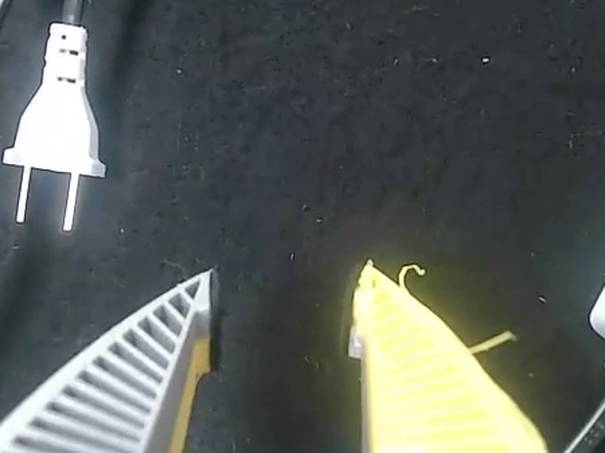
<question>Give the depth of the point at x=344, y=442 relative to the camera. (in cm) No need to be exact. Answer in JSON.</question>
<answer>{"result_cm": 15}</answer>
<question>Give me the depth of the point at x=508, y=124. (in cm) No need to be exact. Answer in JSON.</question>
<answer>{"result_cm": 17}</answer>
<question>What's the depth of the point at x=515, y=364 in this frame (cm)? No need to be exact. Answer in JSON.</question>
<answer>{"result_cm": 16}</answer>
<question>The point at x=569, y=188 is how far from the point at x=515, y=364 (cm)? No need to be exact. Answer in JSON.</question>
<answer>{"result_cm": 5}</answer>
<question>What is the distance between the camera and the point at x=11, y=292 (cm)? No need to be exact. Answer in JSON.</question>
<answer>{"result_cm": 16}</answer>
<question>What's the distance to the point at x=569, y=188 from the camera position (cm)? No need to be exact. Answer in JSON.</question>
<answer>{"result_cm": 17}</answer>
